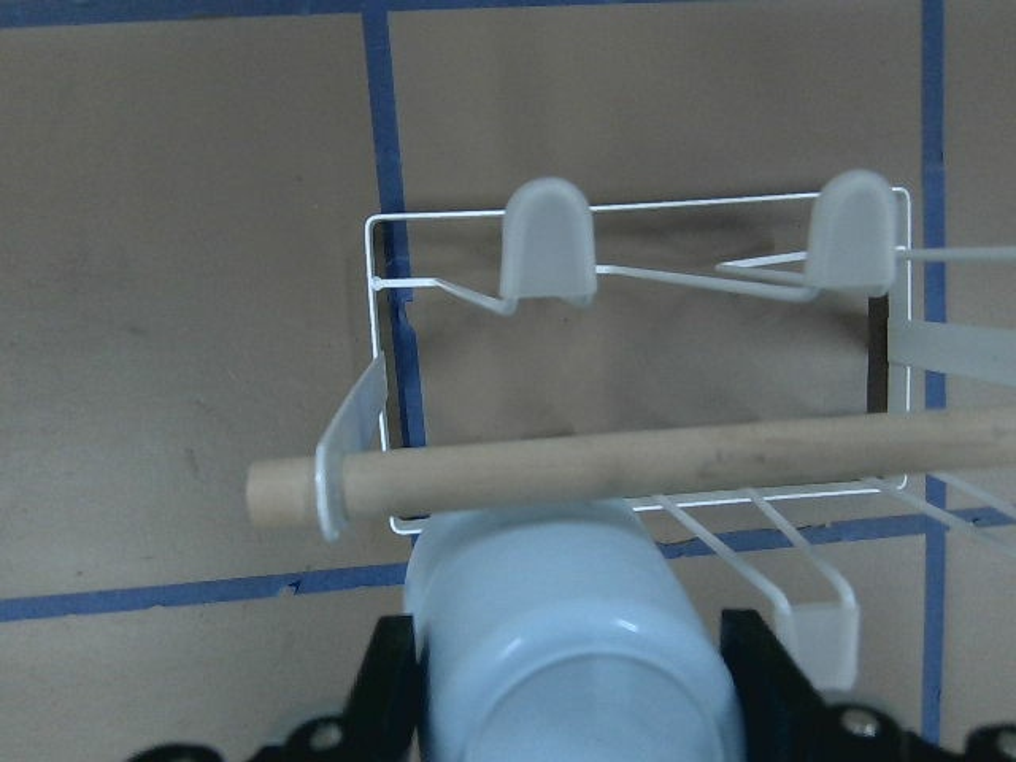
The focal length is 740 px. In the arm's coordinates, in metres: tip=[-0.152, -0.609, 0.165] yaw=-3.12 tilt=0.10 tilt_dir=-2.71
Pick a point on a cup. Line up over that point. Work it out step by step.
Cup: at (556, 637)
Where the gripper would land: (565, 646)
Gap right in the image ≈ -0.006 m
Gap up in the image ≈ 0.013 m
Image right, in the arm's axes = (cos(yaw), sin(yaw)) = (cos(-3.12), sin(-3.12)) = (-1.000, -0.022)
Image up, in the arm's axes = (-sin(yaw), cos(yaw)) = (0.022, -1.000)
Move = gap right * image right + gap up * image up = -0.006 * (-1.000, -0.022) + 0.013 * (0.022, -1.000) = (0.006, -0.013) m
Target = tip + move = (-0.152, -0.609) + (0.006, -0.013) = (-0.146, -0.622) m
Distance to move = sqrt(0.006^2 + (-0.013)^2) = 0.014 m
Lined up before the move (within 0.02 m)? 0.014 < 0.02, so yes
